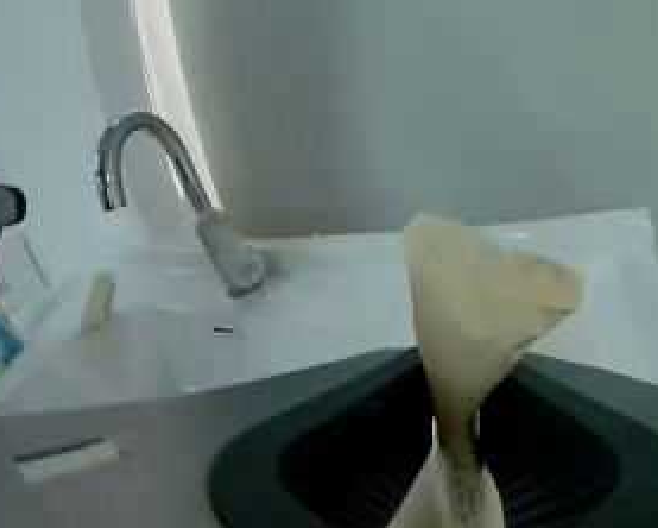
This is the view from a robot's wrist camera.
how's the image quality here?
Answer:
It's soft and a bit blurry, with a dim, cool cast.
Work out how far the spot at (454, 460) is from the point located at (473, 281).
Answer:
62mm
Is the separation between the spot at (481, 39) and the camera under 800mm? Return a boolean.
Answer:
true
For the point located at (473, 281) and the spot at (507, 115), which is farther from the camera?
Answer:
the spot at (507, 115)
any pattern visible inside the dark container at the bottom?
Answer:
ribbed or slatted lines
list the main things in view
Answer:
chrome faucet, white sink, dark basket or bin, flared beige object, grey wall
